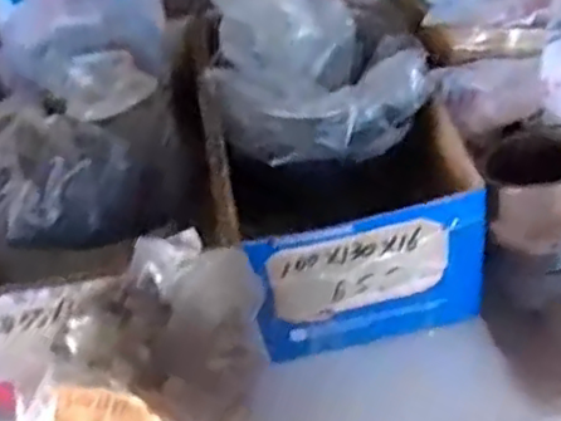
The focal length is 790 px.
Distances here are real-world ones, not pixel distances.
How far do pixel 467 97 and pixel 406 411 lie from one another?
197 millimetres

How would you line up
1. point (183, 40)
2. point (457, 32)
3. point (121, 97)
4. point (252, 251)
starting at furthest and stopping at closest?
point (183, 40) > point (457, 32) > point (121, 97) > point (252, 251)

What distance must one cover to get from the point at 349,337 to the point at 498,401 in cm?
9.8

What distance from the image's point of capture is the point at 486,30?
499mm

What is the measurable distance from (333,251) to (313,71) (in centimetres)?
14.1

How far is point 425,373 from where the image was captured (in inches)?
18.72

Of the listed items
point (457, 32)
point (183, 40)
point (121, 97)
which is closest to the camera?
point (121, 97)

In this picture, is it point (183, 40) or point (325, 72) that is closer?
point (325, 72)

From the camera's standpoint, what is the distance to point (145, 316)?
389mm

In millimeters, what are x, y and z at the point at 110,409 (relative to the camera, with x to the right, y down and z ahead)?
(-71, 83, 333)

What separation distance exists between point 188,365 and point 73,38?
297mm

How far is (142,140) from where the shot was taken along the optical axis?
475mm

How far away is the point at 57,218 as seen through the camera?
439 millimetres

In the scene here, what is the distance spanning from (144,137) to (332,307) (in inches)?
5.80

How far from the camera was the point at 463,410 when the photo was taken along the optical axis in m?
0.462

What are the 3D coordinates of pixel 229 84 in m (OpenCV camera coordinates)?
(-0.030, -0.075, 0.496)

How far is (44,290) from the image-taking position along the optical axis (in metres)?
0.415

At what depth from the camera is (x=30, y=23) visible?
58.3 cm

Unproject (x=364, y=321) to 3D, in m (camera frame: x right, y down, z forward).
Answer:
(0.048, 0.064, 0.453)

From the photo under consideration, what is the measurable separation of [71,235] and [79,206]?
0.018m

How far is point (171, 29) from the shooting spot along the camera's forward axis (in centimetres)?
60.0

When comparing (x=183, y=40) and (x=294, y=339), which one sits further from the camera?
(x=183, y=40)

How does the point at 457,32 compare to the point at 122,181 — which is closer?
the point at 122,181
